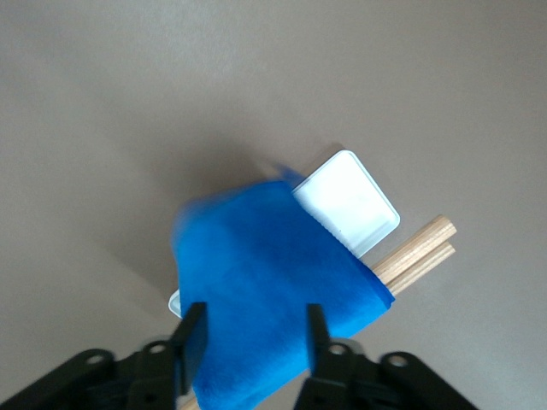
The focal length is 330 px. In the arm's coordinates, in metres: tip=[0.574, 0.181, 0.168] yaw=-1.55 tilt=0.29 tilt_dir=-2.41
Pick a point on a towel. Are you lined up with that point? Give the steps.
Towel: pixel (255, 256)
Where the gripper would land: (251, 313)
Error right in the image ≈ 0.007 m
Error up in the image ≈ 0.017 m
Image right, in the arm's axes = (cos(yaw), sin(yaw)) = (cos(-1.55), sin(-1.55)) = (0.021, -1.000)
Image up, in the arm's axes = (-sin(yaw), cos(yaw)) = (1.000, 0.021)
Move = error right × image right + error up × image up = 0.007 × (0.021, -1.000) + 0.017 × (1.000, 0.021) = (0.017, -0.007) m
Goal = tip + move = (0.574, 0.181) + (0.017, -0.007) = (0.591, 0.174) m
Distance to move = √(0.017² + (-0.007)²) = 0.018 m
Lined up (within 0.02 m)? 0.018 < 0.02, so yes
